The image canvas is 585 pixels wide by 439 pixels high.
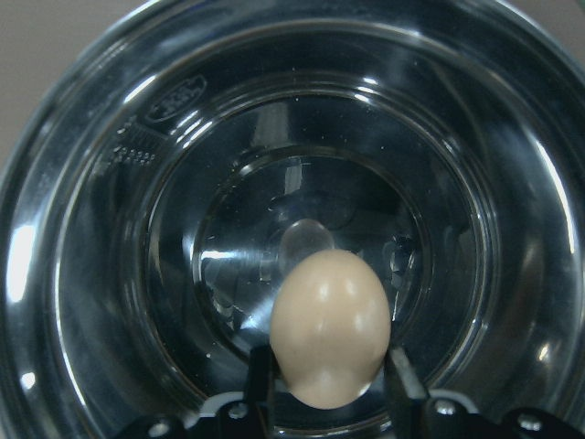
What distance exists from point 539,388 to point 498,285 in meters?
0.050

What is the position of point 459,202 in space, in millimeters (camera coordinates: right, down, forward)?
(85, -10, 220)

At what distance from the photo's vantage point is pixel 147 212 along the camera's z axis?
0.205m

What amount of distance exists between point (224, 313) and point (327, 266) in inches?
4.72

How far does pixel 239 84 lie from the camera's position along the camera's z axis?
198 mm

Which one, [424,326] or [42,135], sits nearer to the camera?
[42,135]

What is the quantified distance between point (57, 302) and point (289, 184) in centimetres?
13.2

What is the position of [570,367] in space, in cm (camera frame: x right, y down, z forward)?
(11.2, 5.9, 17.1)

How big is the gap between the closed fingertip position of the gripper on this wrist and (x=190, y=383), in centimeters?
9.0

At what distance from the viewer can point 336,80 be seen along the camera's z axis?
0.209 m

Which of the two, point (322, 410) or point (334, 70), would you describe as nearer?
point (334, 70)

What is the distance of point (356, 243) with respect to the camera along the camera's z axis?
24.6 cm

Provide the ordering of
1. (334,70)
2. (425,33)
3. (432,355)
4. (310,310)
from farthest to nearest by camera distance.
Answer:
1. (432,355)
2. (334,70)
3. (425,33)
4. (310,310)

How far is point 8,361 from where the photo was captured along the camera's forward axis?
0.149 meters

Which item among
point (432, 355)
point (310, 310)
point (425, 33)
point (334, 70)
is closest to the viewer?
point (310, 310)

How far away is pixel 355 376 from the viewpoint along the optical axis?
13.9 cm

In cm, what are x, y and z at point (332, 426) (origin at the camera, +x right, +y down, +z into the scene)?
(2.1, 11.4, 23.5)

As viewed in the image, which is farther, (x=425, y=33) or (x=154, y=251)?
(x=154, y=251)

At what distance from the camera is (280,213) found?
24.5 centimetres

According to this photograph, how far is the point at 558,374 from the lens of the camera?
17.4 centimetres

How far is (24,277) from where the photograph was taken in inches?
6.06

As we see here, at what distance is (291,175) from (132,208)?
0.091 metres

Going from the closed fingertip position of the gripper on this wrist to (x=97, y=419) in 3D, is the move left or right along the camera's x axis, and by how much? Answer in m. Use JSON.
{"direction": "left", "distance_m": 0.090}

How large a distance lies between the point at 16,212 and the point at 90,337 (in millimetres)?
58

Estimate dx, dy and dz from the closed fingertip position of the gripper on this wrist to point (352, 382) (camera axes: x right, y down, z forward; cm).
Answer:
(0.6, -0.4, -2.1)

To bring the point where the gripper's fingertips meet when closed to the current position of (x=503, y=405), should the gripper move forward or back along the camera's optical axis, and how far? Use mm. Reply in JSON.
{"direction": "forward", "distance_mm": 30}

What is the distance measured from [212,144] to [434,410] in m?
0.164
